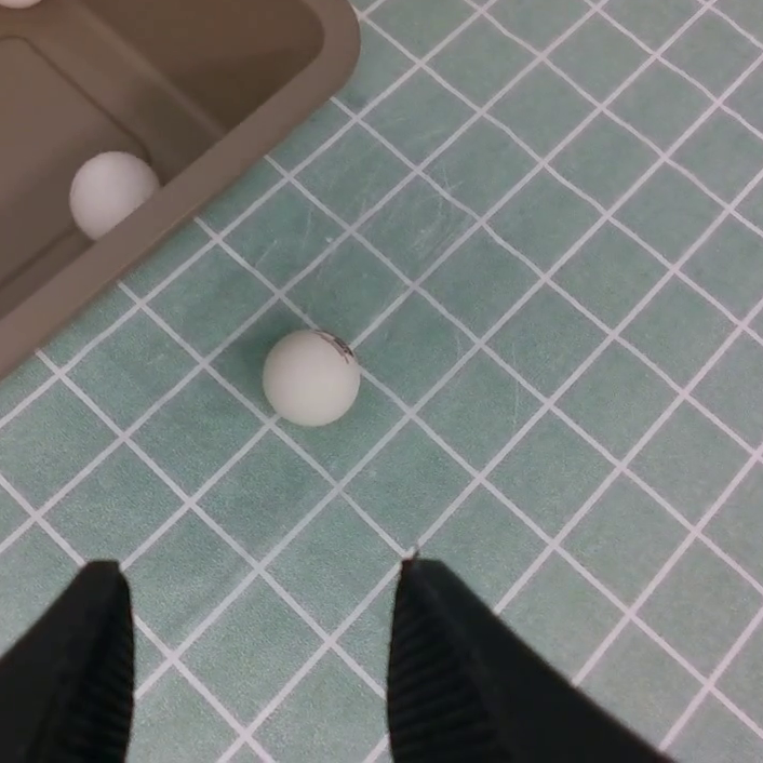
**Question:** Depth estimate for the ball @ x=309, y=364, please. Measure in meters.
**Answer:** 0.378

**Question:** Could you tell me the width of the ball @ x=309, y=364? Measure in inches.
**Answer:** 1.5

